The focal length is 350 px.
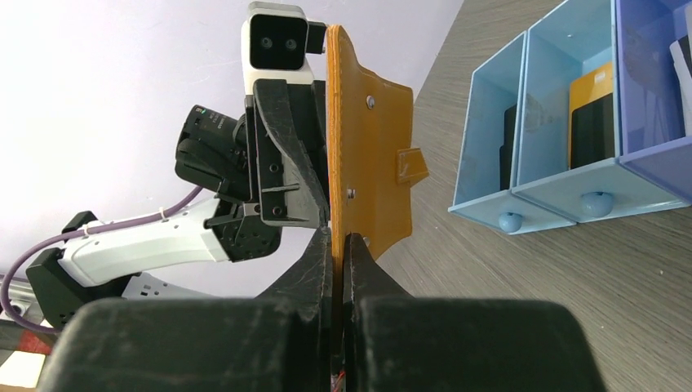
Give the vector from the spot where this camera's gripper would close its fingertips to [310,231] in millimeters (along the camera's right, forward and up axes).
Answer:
(-85, 680, -63)

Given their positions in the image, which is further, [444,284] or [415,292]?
[415,292]

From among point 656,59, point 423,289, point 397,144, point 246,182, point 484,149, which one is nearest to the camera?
point 397,144

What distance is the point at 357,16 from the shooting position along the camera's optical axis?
682mm

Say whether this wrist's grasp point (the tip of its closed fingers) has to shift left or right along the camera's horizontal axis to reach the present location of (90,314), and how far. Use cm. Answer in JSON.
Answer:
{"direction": "left", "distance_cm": 2.2}

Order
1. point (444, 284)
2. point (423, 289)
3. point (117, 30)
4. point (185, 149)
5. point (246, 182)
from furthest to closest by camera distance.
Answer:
point (117, 30)
point (423, 289)
point (444, 284)
point (246, 182)
point (185, 149)

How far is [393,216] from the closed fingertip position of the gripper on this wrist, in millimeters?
38

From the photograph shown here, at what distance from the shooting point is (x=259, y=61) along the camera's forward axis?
262 mm

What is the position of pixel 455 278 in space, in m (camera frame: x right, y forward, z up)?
(0.124, 0.404, -0.093)

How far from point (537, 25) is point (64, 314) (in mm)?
581

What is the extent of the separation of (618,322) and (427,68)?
0.613 metres

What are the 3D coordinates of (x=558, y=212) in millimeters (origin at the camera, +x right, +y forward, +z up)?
(168, 279, -12)

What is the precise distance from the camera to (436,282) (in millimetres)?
431

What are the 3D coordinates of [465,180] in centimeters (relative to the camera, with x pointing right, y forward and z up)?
(11.4, 34.3, 1.7)

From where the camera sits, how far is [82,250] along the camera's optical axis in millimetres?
378

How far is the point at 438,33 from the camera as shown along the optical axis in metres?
0.719

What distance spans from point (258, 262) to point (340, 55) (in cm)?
76.9

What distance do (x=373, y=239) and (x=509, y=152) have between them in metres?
0.260

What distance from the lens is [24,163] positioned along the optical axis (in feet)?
2.171

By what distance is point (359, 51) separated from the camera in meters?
0.705

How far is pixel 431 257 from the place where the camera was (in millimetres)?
461

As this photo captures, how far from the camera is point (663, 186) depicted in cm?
21.1

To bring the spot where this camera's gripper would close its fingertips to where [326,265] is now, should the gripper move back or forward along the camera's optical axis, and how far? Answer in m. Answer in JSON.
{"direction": "back", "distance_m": 0.048}

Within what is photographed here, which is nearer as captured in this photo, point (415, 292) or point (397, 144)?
point (397, 144)

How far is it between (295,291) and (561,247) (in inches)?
11.39

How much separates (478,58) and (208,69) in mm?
482

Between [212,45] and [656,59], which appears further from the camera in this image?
[212,45]
